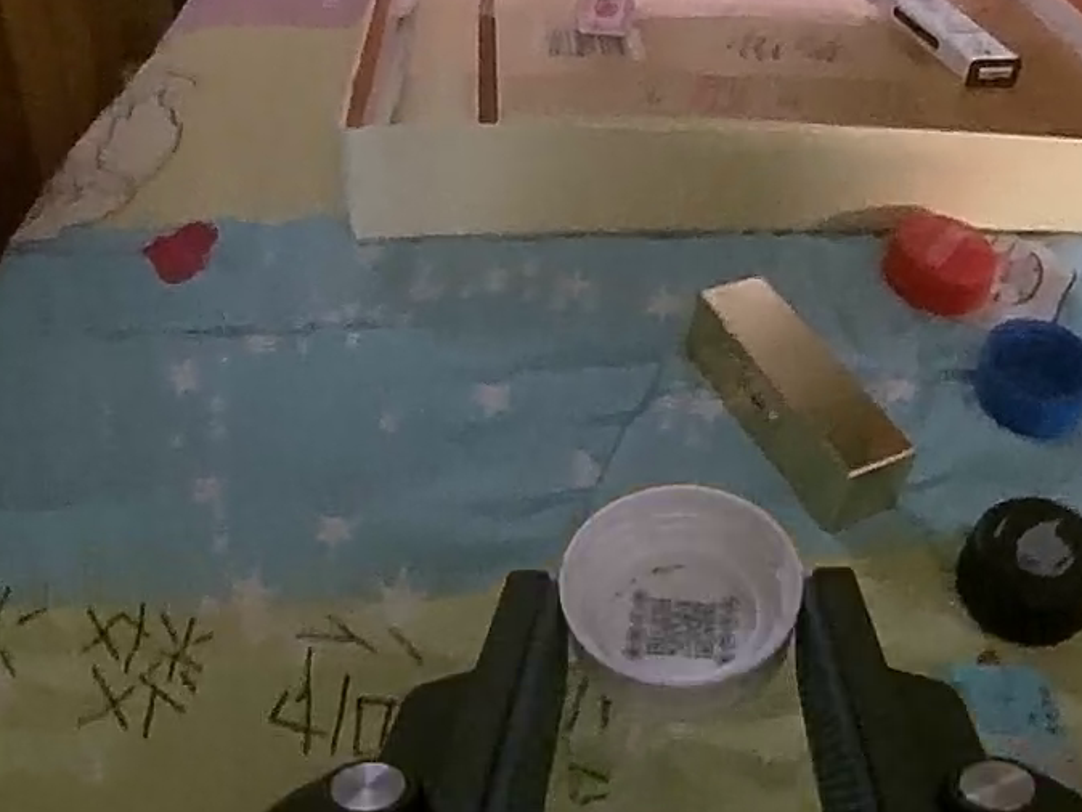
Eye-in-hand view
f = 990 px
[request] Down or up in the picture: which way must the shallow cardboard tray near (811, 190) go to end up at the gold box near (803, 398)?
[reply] Down.
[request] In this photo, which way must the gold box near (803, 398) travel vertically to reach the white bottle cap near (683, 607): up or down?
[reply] Down.
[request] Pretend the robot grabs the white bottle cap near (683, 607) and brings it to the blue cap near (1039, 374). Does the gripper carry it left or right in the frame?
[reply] Right.
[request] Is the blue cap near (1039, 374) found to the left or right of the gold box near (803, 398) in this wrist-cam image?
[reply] Right.
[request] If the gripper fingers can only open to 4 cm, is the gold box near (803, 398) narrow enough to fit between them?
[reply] Yes.
